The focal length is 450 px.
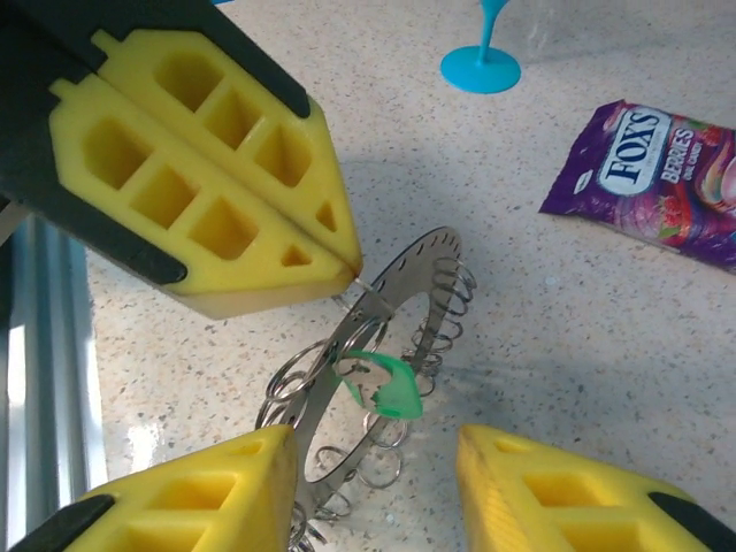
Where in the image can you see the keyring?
(397,301)

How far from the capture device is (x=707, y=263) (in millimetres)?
297

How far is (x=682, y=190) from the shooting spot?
0.297 meters

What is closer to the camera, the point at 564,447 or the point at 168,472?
the point at 168,472

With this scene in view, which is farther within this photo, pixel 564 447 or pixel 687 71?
pixel 687 71

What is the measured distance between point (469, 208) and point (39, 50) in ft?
0.919

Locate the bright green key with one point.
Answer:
(385, 383)

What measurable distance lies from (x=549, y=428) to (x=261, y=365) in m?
0.165

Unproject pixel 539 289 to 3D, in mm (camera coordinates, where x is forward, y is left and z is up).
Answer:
(289, -110, -6)

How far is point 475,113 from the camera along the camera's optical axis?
387mm

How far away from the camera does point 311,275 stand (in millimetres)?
95

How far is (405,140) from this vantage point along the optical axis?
0.369m

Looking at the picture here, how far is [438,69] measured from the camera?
424mm

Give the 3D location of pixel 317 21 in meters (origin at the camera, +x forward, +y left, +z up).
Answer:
(0.477, 0.055, 0.277)

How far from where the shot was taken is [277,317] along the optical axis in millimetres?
282

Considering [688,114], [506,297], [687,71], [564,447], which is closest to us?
[564,447]

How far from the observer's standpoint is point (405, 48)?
443 millimetres

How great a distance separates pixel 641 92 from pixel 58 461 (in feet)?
1.688

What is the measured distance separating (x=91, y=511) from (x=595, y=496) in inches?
2.83
